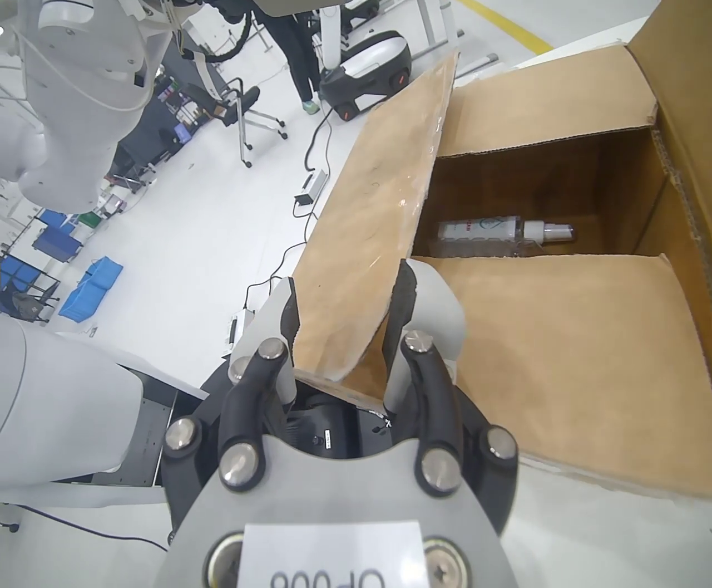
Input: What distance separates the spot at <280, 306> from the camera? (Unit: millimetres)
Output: about 110 millimetres
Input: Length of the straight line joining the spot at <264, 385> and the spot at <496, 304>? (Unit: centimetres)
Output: about 13.3 centimetres
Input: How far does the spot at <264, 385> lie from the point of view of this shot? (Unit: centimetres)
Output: about 7.4 centimetres
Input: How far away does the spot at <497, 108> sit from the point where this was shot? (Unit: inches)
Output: about 7.8 inches
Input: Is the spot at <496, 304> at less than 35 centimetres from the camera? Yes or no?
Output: yes
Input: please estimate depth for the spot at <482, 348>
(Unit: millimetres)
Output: about 138 millimetres
